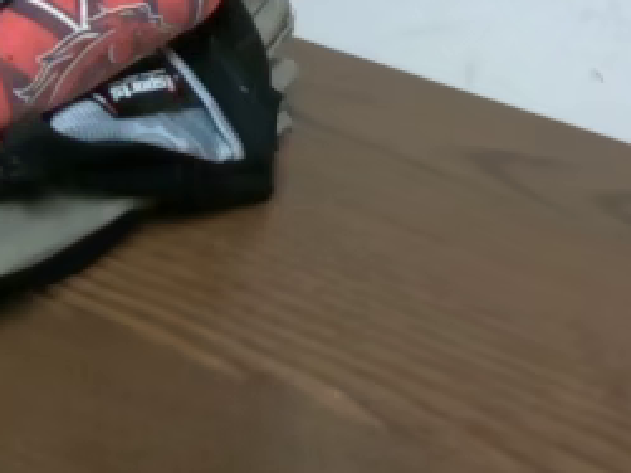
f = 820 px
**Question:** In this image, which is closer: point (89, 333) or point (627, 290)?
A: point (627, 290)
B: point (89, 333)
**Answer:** B

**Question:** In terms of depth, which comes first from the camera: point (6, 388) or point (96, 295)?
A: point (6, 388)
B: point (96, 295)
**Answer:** A

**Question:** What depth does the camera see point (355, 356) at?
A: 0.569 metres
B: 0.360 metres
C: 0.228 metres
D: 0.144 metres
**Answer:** B

